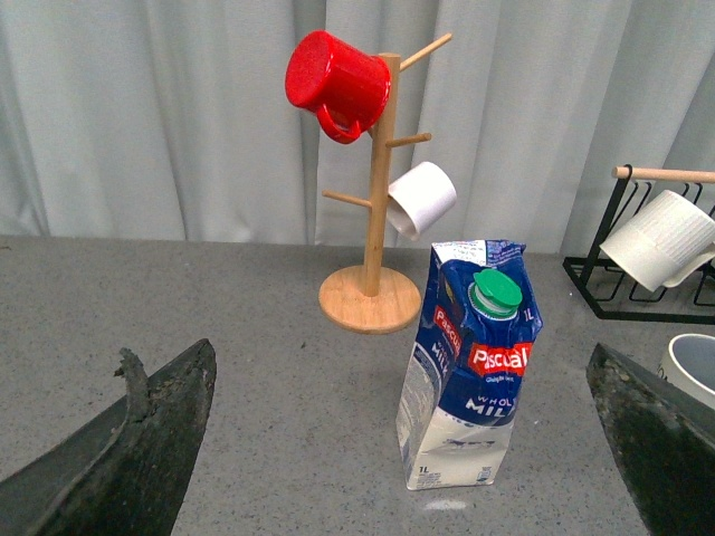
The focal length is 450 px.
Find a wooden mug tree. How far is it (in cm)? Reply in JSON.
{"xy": [369, 298], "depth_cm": 56.1}
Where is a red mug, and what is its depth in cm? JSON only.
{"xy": [339, 83], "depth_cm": 37.2}
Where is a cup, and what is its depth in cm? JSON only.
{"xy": [664, 242], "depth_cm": 50.2}
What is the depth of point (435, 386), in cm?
33.7
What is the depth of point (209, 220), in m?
0.667
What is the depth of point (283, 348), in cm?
49.4
